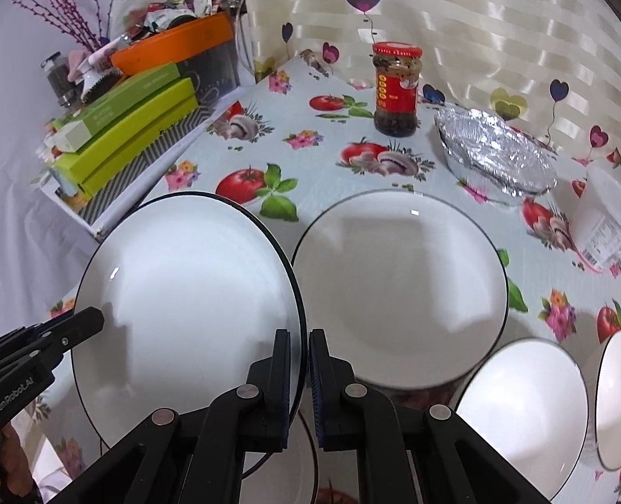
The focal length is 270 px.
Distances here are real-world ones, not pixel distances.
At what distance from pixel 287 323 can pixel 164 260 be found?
3.64 inches

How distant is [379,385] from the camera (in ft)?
0.515

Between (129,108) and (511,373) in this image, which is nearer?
(511,373)

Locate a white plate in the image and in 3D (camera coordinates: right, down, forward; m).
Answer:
(189,302), at (-0.072, 0.029, 0.149)

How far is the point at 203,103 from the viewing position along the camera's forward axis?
1.505 ft

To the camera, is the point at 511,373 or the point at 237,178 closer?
the point at 511,373

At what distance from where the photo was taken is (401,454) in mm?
48

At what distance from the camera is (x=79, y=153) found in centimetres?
28.6

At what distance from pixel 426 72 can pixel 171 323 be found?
52.4 centimetres

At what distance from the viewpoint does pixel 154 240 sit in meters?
0.157

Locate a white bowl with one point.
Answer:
[521,413]

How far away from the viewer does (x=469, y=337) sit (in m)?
0.176

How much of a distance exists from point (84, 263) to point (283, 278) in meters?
1.093

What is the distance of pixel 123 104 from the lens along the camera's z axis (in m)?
0.320

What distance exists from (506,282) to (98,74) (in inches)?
37.31

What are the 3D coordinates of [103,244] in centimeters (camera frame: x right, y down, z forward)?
(-14.1, -0.7, 14.8)

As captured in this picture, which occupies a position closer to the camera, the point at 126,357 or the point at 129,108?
the point at 126,357

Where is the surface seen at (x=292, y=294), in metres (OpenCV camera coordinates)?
(-0.008, 0.019, 0.124)

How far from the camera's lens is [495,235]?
0.240 metres
